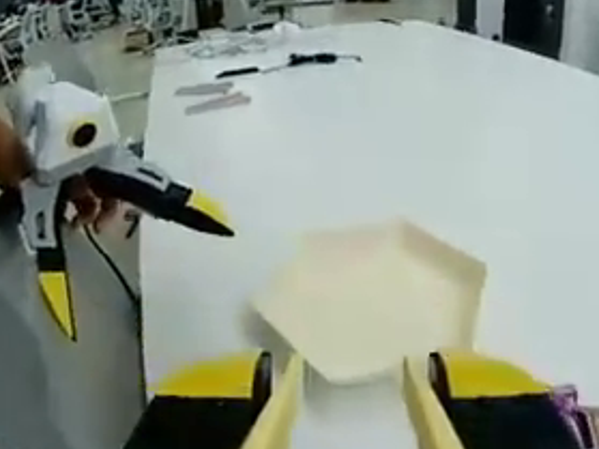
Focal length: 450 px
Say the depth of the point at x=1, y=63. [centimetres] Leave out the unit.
465.5
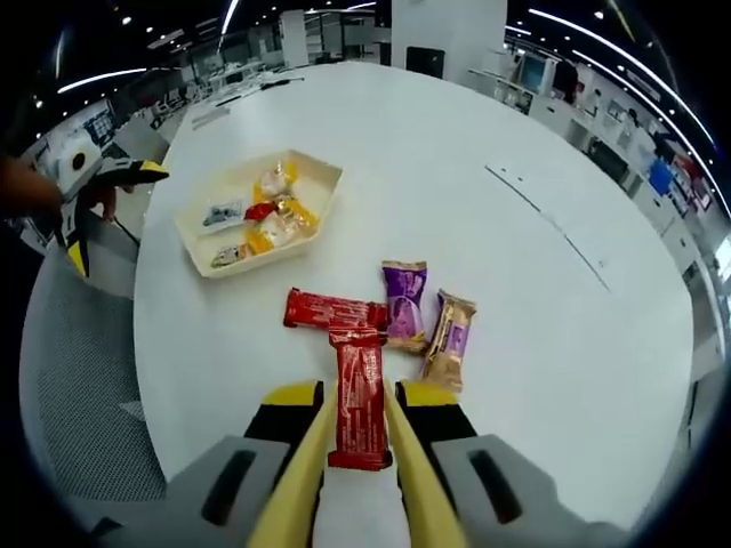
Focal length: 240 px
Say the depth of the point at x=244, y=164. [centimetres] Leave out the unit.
29.8
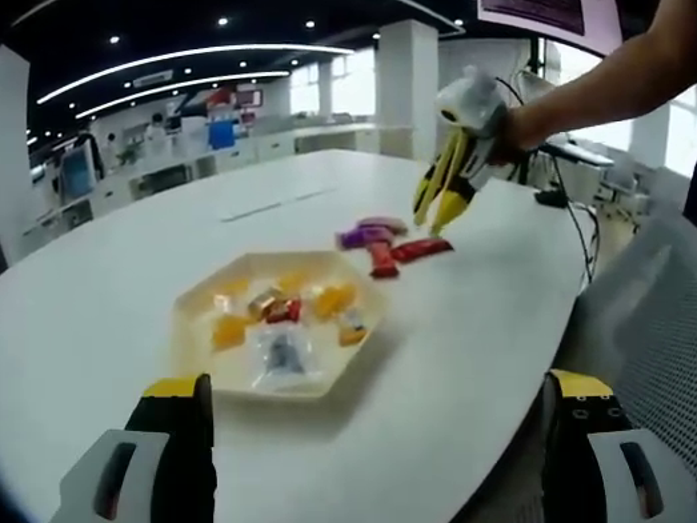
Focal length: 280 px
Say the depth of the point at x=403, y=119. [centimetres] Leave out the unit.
370.2
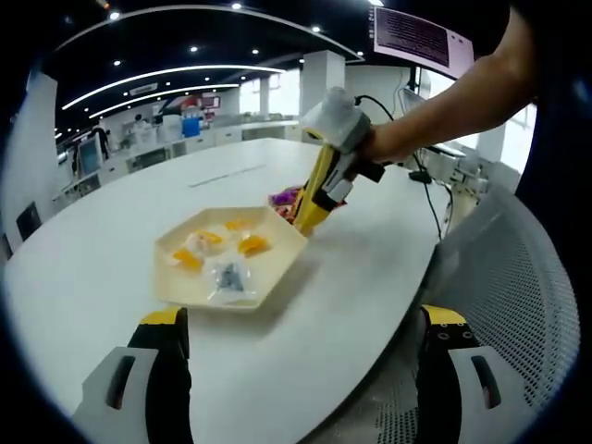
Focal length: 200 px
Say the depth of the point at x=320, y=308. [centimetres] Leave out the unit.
20.0
